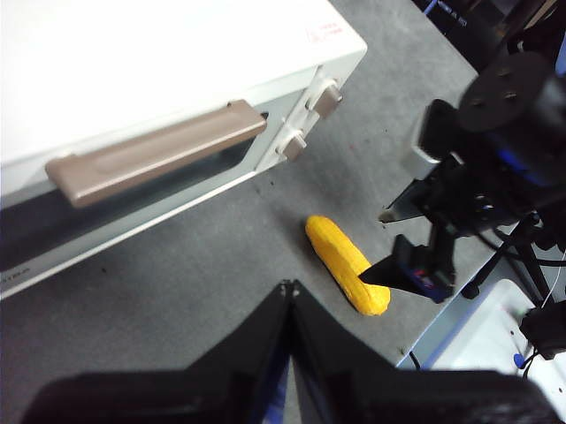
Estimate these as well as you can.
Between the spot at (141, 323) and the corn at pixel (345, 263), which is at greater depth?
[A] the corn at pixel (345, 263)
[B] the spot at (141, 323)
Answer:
A
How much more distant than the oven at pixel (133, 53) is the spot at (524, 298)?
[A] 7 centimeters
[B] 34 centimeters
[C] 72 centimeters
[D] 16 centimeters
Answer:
B
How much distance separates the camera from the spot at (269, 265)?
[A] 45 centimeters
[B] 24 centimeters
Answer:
A
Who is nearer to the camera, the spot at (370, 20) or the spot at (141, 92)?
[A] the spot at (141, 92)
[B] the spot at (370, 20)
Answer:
A
